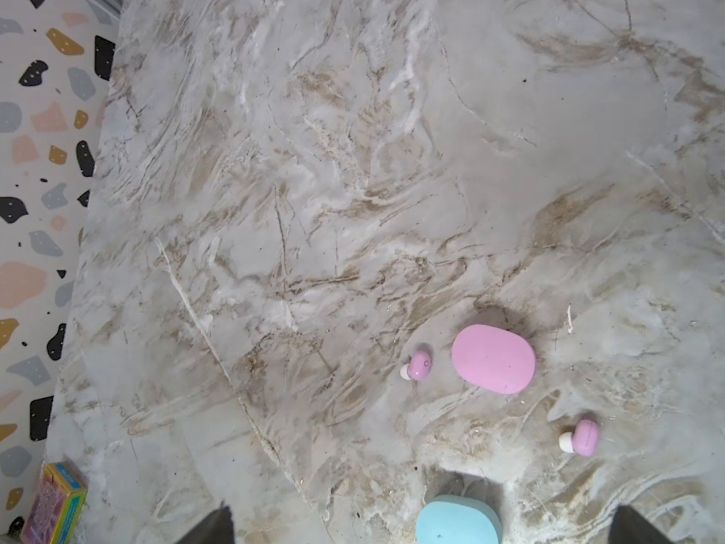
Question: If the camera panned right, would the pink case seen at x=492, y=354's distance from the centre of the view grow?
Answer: No.

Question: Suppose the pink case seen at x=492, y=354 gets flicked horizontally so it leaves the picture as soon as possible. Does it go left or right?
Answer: Right.

